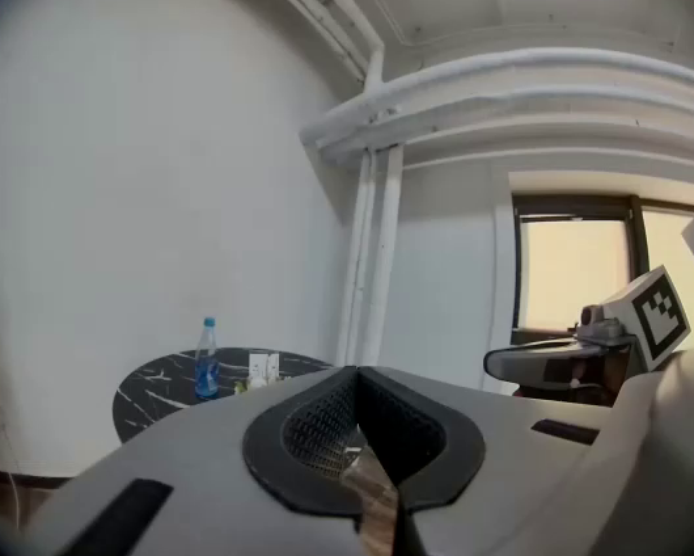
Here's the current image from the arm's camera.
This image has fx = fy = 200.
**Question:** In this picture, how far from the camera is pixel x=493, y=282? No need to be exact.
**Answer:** 0.84 m.

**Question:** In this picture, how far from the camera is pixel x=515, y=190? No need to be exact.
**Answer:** 0.96 m.

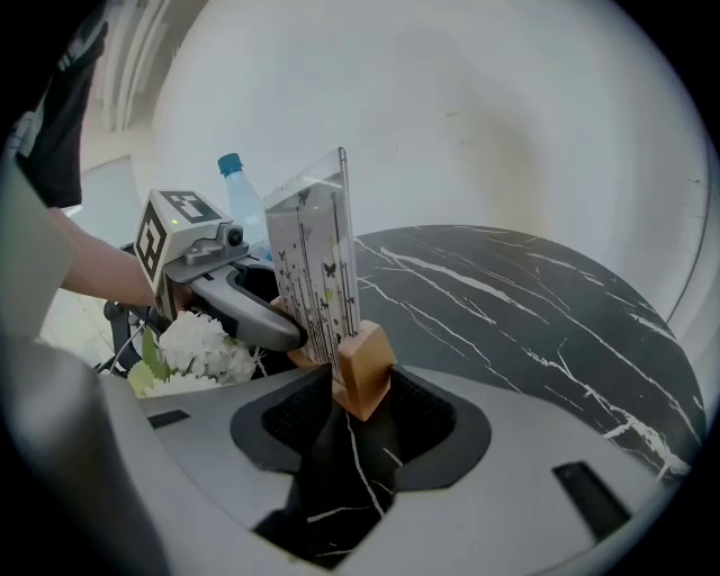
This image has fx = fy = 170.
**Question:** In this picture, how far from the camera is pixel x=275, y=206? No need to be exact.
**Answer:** 0.11 m.

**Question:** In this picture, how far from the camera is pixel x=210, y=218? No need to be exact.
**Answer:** 0.13 m.

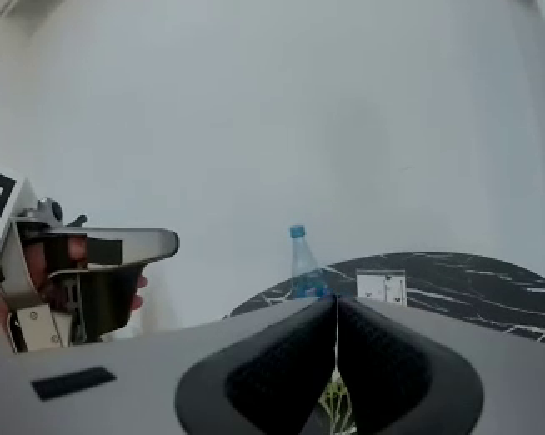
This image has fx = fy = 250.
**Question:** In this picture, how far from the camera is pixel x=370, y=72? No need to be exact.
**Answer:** 0.70 m.

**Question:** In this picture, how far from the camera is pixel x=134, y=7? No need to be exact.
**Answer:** 1.01 m.

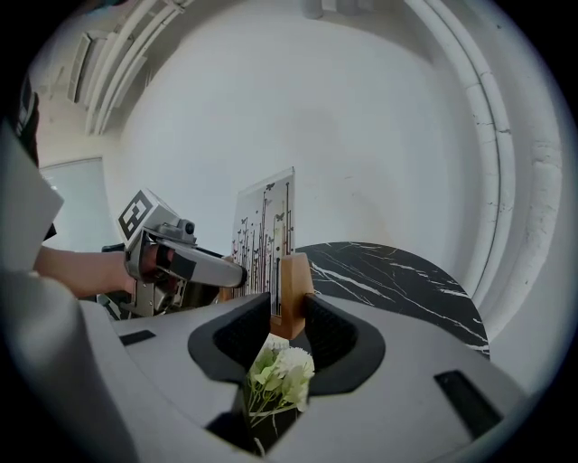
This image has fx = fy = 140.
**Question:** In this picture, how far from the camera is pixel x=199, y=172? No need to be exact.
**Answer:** 0.71 m.

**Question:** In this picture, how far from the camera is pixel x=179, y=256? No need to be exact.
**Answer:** 0.11 m.

